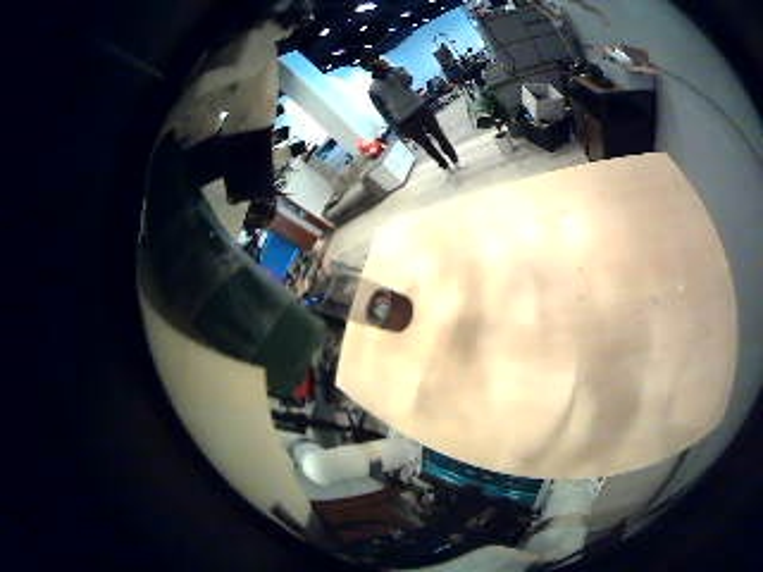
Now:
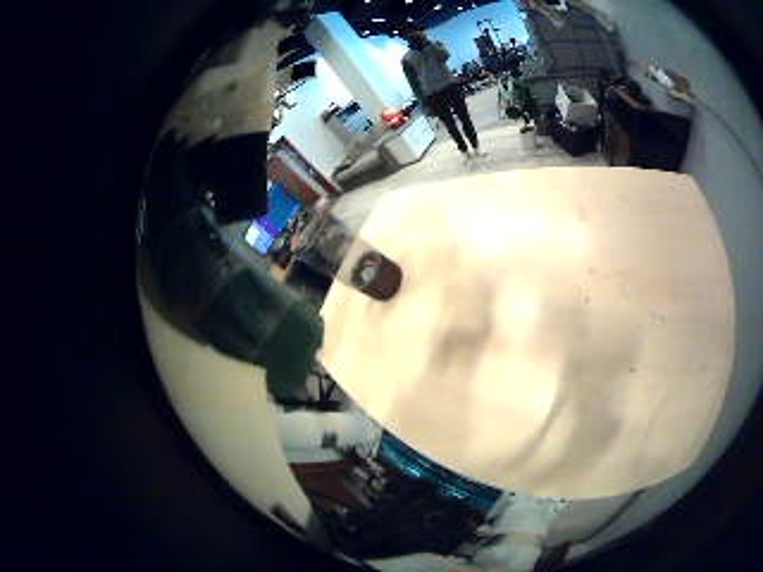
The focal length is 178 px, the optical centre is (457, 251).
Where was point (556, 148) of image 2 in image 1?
[533, 147]
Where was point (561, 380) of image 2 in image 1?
[573, 369]
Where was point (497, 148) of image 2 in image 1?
[476, 159]
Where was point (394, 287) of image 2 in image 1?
[407, 318]
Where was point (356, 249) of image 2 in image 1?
[364, 287]
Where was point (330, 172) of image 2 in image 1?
[320, 211]
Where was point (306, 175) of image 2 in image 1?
[298, 218]
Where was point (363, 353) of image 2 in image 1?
[388, 381]
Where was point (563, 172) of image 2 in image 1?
[540, 177]
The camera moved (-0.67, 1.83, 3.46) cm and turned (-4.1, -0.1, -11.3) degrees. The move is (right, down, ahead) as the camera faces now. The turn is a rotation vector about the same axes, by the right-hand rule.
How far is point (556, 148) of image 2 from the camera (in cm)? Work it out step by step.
In image 1: (533, 147)
Lens distortion: too large to triangulate
Estimated depth ≈ 155.0 cm
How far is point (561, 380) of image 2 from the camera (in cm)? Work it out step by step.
In image 1: (573, 369)
Lens distortion: too large to triangulate
Estimated depth ≈ 22.1 cm
